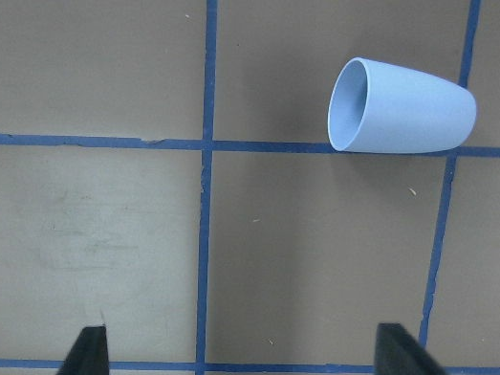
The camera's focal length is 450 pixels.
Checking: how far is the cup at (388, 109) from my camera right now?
34.7 centimeters
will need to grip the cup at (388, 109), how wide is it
6.7 centimeters
